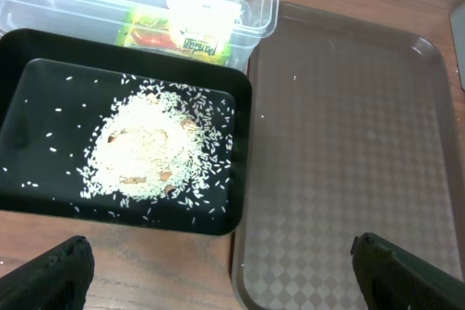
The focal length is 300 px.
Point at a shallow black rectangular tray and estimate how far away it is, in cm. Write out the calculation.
Location: (25, 88)
Endpoints: (88, 219), (108, 45)
Apparent size = √((108 − 88)² + (219 − 45)²) = 175 px
True size ≈ 18.8 cm
Depth = focal length × true size / apparent size = 300 × 18.8 / 175 = 32.2 cm
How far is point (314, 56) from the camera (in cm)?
42.0
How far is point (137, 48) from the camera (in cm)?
33.8
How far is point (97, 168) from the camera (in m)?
0.317
